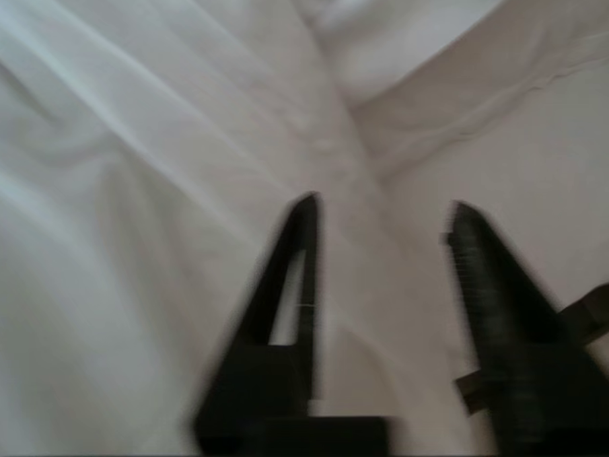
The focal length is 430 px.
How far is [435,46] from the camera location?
0.703 ft

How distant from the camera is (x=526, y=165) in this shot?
0.925 feet

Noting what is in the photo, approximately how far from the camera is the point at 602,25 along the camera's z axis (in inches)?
9.91

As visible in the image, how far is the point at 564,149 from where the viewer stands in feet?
0.93

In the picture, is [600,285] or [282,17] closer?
[282,17]

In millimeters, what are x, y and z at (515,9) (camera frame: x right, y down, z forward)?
(114, -118, 222)

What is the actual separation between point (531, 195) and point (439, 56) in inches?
4.78

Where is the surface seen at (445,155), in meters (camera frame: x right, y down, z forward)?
(0.094, -0.048, 0.279)

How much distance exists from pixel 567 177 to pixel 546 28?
0.10m

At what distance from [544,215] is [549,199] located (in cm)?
1.1

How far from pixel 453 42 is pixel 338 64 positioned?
0.215ft

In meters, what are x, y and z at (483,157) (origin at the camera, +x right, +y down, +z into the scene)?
(0.120, -0.048, 0.281)

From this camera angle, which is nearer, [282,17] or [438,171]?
[282,17]

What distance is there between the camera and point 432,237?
28.2 centimetres

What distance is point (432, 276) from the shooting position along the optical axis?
0.28 meters

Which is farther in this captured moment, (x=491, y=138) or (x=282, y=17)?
(x=491, y=138)

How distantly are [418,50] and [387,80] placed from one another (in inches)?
0.82

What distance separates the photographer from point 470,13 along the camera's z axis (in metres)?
0.21

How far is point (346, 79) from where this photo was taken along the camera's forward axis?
0.723 ft

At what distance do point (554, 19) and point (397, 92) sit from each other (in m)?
0.10

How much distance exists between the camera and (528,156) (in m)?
0.28
